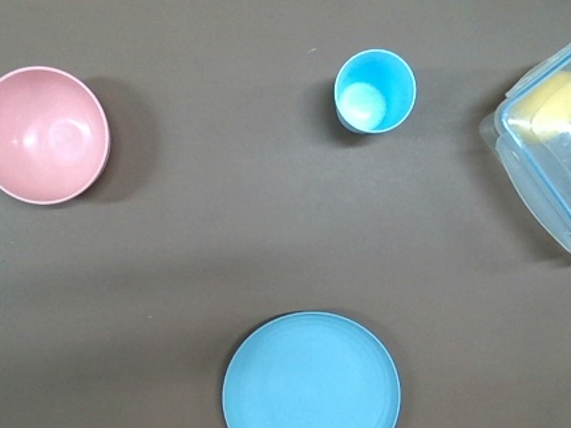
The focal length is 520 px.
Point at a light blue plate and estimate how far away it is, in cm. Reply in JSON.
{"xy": [312, 396], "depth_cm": 59.6}
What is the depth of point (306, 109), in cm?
56.4
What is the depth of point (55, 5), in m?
0.549
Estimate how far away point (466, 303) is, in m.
0.589
